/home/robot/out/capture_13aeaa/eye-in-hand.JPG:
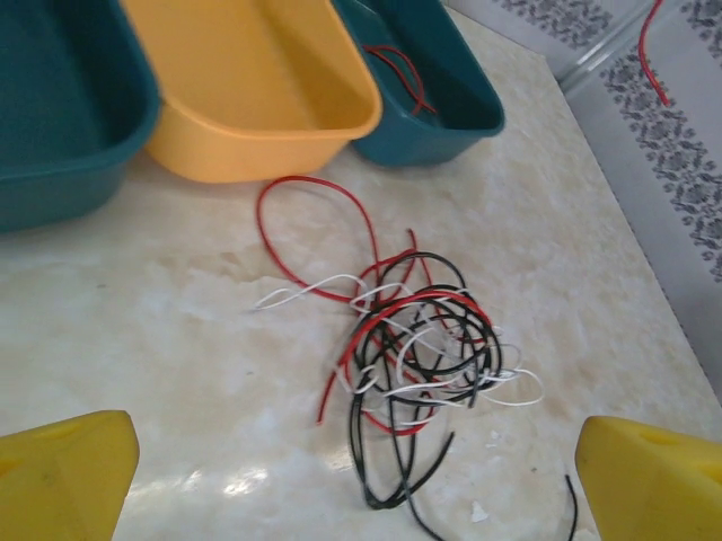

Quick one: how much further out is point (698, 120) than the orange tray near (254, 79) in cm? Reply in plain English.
That's about 31cm.
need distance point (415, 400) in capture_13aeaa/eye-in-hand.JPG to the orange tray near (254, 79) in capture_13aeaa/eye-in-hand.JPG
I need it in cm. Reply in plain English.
About 27cm apart.
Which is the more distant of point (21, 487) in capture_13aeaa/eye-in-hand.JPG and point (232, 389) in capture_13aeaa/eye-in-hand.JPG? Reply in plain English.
Point (232, 389) in capture_13aeaa/eye-in-hand.JPG is further away.
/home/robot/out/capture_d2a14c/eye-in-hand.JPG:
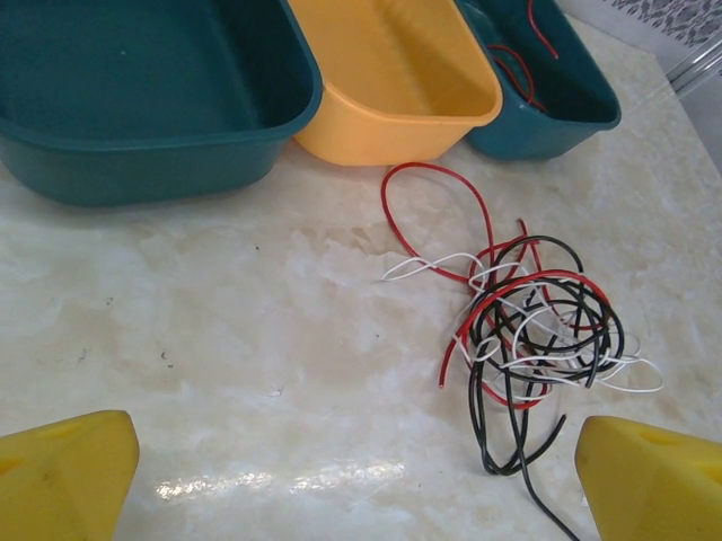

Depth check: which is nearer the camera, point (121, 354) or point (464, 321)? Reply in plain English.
That would be point (121, 354).
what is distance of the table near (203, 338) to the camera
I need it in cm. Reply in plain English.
Somewhere near 22cm.
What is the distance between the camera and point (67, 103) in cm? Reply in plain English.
Looks like 24cm.
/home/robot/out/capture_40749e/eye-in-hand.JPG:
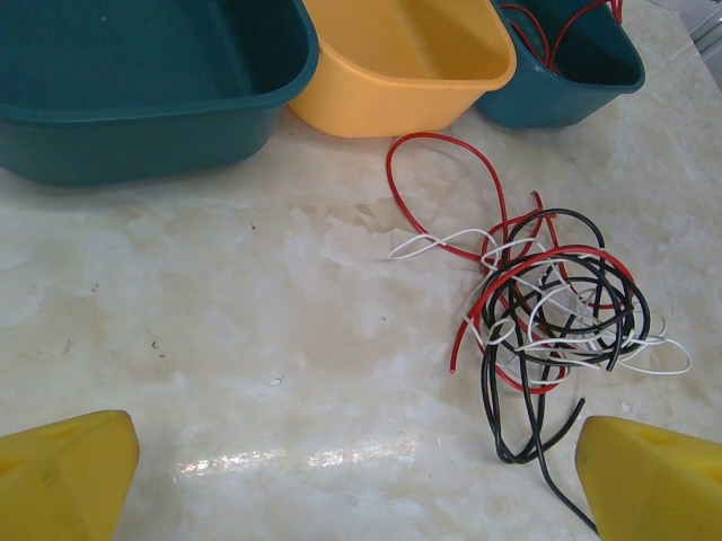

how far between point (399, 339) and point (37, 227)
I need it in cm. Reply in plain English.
That's roughly 19cm.
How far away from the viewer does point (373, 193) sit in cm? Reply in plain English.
The depth is 29cm.
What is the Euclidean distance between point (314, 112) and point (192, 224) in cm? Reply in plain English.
Best guess: 10cm.
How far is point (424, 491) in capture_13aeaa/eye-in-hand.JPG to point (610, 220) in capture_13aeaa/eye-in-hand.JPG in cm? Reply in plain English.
That's roughly 51cm.
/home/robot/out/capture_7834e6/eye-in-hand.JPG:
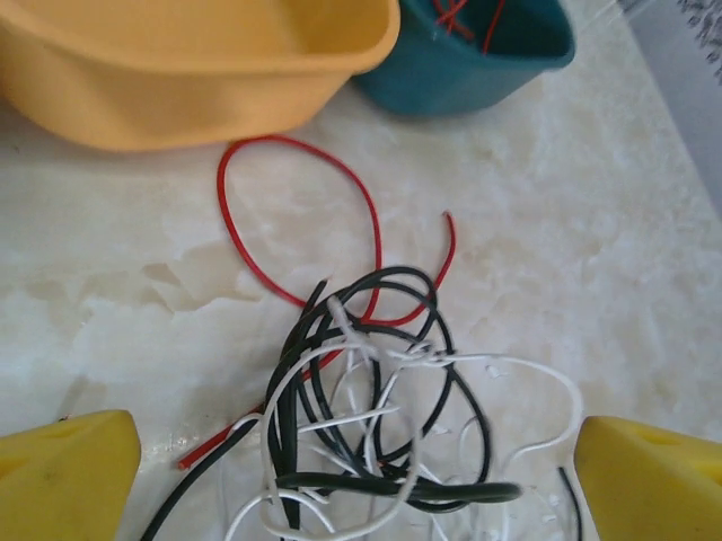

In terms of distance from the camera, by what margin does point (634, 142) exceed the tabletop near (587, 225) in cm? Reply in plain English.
Something like 11cm.
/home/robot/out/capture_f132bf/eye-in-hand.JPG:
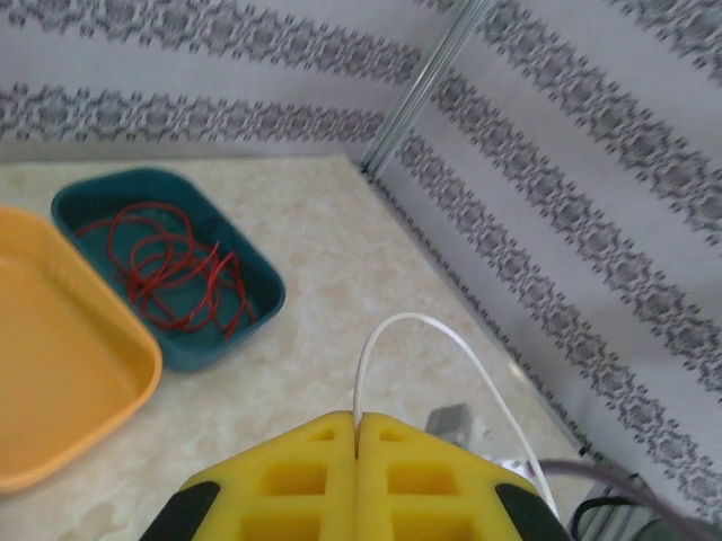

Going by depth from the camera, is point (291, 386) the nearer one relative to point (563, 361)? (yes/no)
yes
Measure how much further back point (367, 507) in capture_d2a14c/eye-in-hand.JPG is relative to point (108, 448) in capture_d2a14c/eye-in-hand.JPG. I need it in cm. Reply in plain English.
Roughly 14cm.
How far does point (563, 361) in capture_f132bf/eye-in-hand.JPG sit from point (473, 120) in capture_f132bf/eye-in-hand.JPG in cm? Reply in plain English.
It's about 44cm.
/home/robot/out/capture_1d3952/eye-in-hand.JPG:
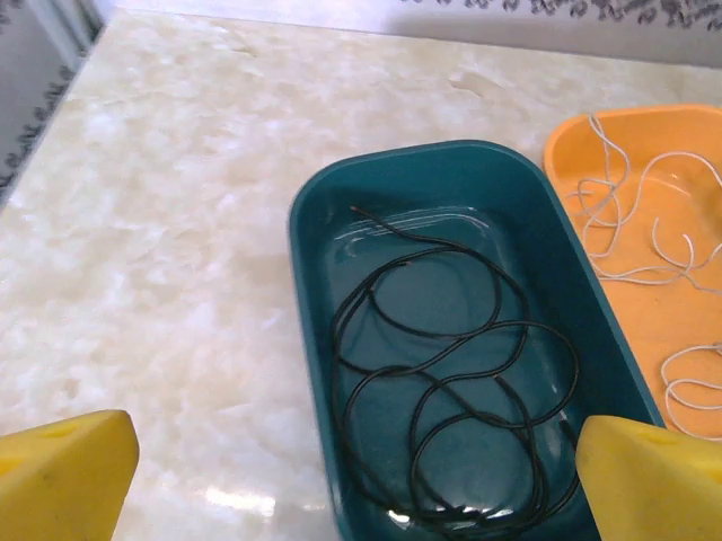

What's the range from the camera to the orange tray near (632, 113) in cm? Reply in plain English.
I'd say 30cm.
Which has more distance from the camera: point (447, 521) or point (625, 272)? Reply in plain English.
Looks like point (625, 272).
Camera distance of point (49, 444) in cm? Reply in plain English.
About 7cm from the camera.
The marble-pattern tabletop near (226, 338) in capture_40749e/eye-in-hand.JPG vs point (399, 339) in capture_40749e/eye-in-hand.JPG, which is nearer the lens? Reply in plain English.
Closer: the marble-pattern tabletop near (226, 338) in capture_40749e/eye-in-hand.JPG
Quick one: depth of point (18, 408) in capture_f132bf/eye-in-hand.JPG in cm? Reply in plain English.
Its depth is about 37cm.
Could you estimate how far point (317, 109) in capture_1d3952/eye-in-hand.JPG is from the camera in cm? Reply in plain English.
About 39cm.
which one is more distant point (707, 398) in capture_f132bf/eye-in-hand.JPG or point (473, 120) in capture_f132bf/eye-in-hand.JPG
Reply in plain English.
Point (473, 120) in capture_f132bf/eye-in-hand.JPG sits farther back.
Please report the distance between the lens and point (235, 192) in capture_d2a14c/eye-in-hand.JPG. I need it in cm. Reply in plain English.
About 27cm.
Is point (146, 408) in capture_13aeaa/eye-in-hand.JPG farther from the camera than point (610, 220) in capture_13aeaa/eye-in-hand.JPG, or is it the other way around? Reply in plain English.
Point (610, 220) in capture_13aeaa/eye-in-hand.JPG sits farther back.
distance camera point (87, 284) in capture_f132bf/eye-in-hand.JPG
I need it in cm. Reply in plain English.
About 42cm.
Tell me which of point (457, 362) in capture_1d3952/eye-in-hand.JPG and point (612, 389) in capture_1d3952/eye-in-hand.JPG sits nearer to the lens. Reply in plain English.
Point (612, 389) in capture_1d3952/eye-in-hand.JPG sits closer.
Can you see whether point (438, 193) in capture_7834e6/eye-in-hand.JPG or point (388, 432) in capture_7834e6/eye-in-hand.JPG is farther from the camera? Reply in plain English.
Probably point (438, 193) in capture_7834e6/eye-in-hand.JPG.
